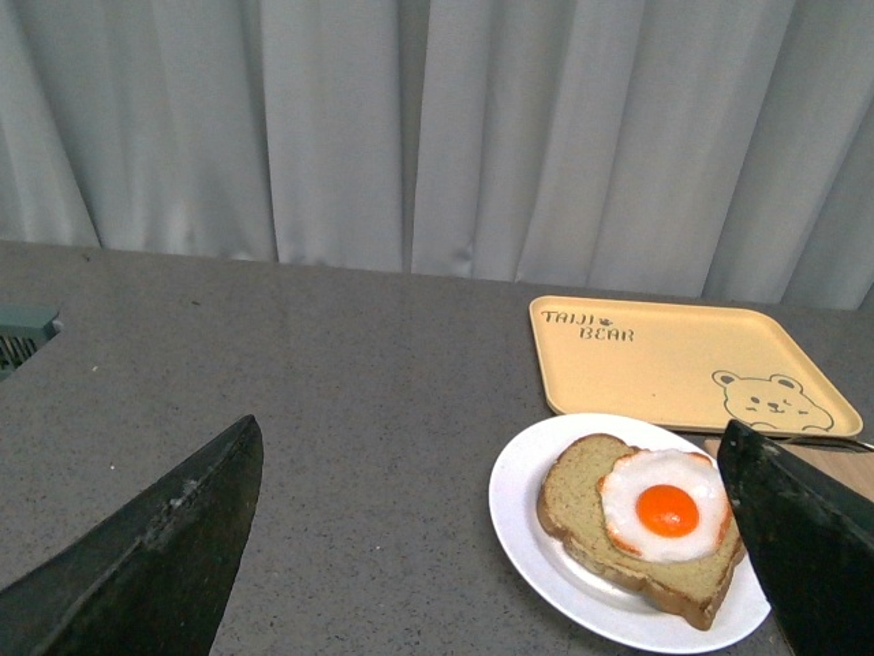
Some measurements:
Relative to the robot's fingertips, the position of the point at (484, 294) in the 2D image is higher.
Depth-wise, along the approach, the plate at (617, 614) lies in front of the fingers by 12.7 cm.
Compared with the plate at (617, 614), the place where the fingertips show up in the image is higher.
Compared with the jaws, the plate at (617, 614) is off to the right.
